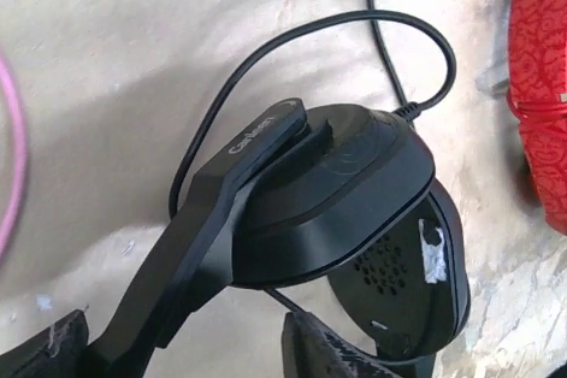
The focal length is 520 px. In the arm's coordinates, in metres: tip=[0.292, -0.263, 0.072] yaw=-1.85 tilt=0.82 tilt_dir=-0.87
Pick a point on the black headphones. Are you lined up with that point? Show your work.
Black headphones: pixel (316, 201)
Going straight down, the gripper lands at: (120, 276)
Offset right in the picture ≈ 0.034 m
Offset up in the picture ≈ 0.035 m
Picture right, in the arm's axes = (cos(yaw), sin(yaw)) = (cos(-1.85), sin(-1.85)) = (-0.276, -0.961)
Picture up, in the arm's axes = (-sin(yaw), cos(yaw)) = (0.961, -0.276)
Move = offset right × picture right + offset up × picture up = 0.034 × (-0.276, -0.961) + 0.035 × (0.961, -0.276) = (0.024, -0.042) m
New position = tip + move = (0.292, -0.263) + (0.024, -0.042) = (0.316, -0.305) m
Length of the move = √(0.024² + (-0.042)²) = 0.048 m
Lined up (within 0.02 m)? 0.048 ≥ 0.02, so no
